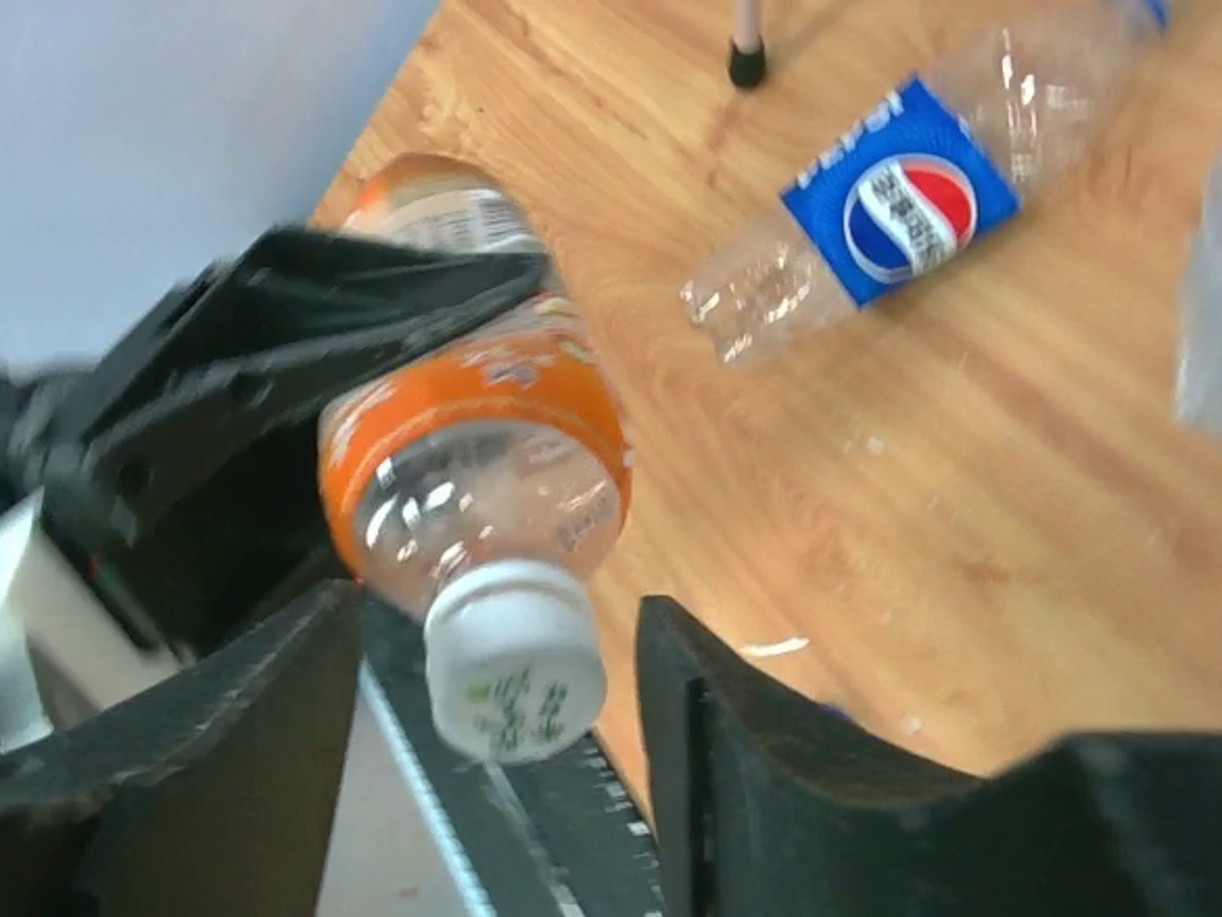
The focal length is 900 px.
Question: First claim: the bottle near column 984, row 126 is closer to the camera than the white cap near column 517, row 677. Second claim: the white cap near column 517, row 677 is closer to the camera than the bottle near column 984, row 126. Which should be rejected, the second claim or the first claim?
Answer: the first claim

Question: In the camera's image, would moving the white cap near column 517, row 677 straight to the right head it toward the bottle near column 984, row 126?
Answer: yes

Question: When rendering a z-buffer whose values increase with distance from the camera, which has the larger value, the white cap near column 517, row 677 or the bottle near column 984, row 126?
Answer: the bottle

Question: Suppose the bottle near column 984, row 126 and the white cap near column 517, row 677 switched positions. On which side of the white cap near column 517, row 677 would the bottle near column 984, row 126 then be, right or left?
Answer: left

